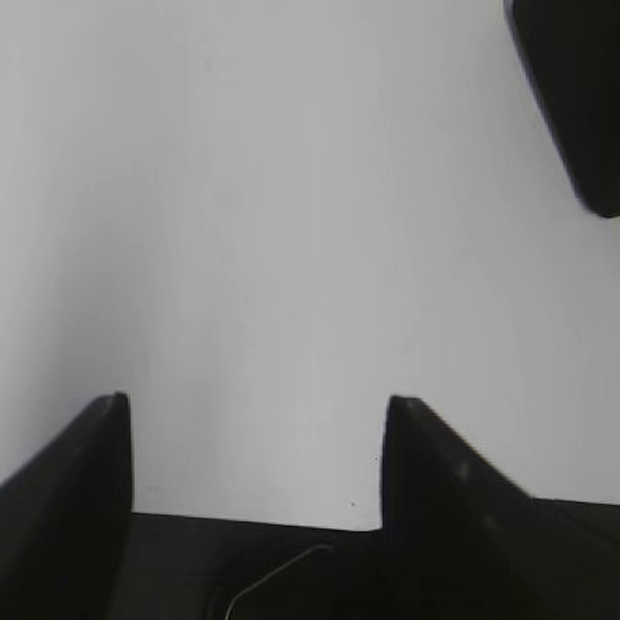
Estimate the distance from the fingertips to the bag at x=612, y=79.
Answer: 33.1 centimeters
